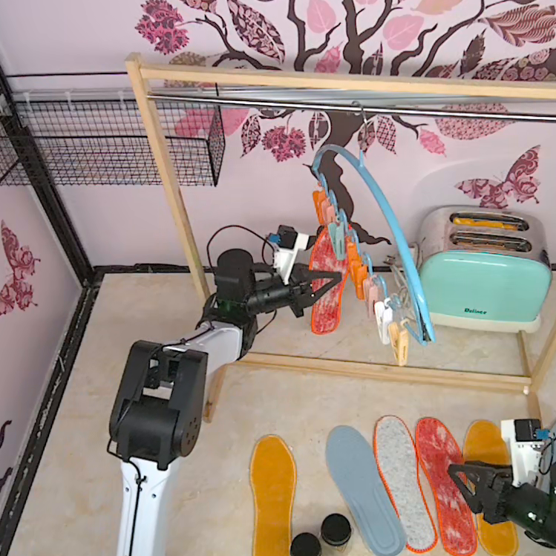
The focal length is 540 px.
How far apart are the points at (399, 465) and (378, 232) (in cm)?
53.0
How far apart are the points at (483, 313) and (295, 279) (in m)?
0.418
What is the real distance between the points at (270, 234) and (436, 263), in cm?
34.0
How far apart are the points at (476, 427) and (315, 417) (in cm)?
29.4
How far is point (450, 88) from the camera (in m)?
0.597
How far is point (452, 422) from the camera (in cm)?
98.6
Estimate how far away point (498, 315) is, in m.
1.087
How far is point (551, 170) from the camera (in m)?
1.098
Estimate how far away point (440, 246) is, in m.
1.050
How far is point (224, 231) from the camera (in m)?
0.792
